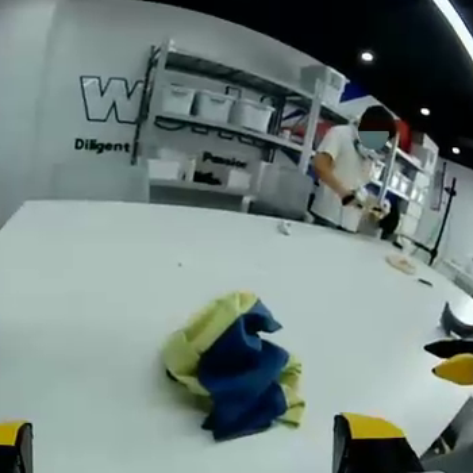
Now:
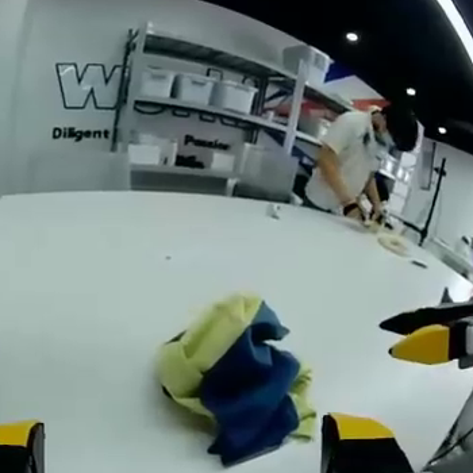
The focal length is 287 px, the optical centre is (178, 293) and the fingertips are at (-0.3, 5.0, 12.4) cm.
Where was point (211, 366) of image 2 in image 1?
[207, 348]
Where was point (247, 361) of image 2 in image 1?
[240, 346]
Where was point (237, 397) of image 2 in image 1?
[229, 378]
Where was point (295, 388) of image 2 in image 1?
[285, 378]
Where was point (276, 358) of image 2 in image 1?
[266, 348]
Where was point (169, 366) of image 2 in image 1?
[172, 349]
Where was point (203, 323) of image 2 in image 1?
[204, 314]
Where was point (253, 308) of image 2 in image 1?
[248, 303]
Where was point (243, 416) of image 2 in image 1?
[234, 395]
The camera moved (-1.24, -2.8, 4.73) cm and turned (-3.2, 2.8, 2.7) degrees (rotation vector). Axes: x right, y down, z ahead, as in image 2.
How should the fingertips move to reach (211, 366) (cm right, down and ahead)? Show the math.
In image 1: (207, 348)
Lens distortion: small
Corrected for the turn = (207, 348) rotated by (3.2, -2.8, -2.7) degrees = (195, 330)
Disparity in y = 330 − 366 = -36 px
Pixels from centre = 330 − 293 = 37 px
Depth = (focal length × move down − pixels from centre × move ahead) ÷ disparity = (287 × (-2.8) − 37 × 4.73) ÷ (-36) = (-803.6 − 175.01) ÷ (-36) = -978.61 ÷ (-36) = 27.2 cm
Right of the camera ≈ 3.2 cm
Down from the camera ≈ 7.1 cm
Offset = (right, down, depth) − fingertips = (3.2, 7.1, 27.2) − (-0.3, 5.0, 12.4) = (3.5, 2.1, 14.8) cm
Is that point where the fingertips would close? no
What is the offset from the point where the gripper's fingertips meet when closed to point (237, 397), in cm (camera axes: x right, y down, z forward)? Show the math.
In image 1: (229, 378)
Lens distortion: too large to triangulate
Depth ≈ 26.2 cm
Right of the camera ≈ 5.7 cm
Down from the camera ≈ 10.2 cm
Offset = (right, down, depth) − fingertips = (5.7, 10.2, 26.2) − (-0.3, 5.0, 12.4) = (6.0, 5.2, 13.8) cm
Is that point where the fingertips would close? no
